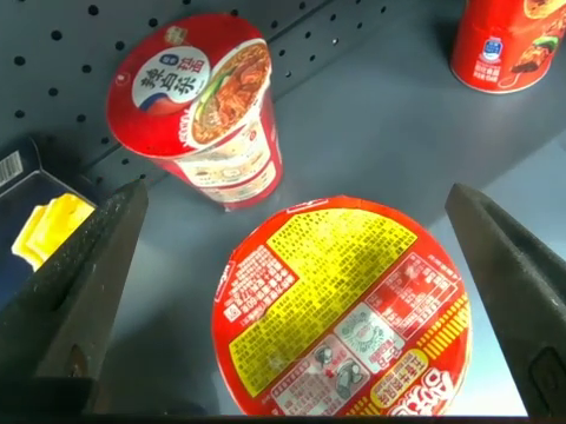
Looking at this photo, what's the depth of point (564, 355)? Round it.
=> It's about 8cm away.
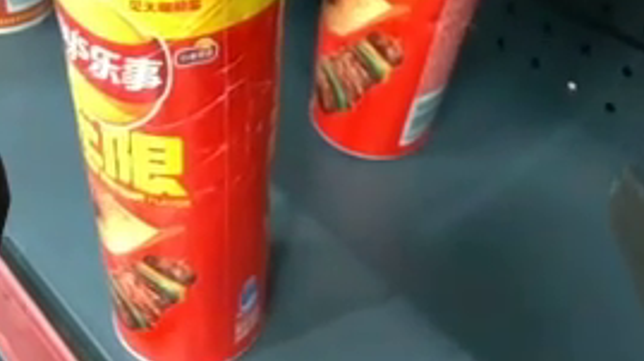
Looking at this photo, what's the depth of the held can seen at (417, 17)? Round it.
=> It's about 36cm away.
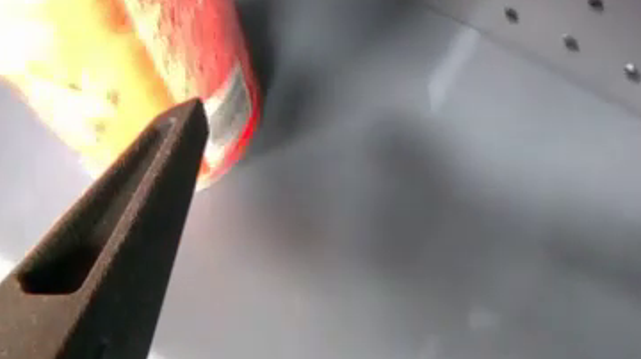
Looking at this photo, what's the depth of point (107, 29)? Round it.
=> It's about 13cm away.
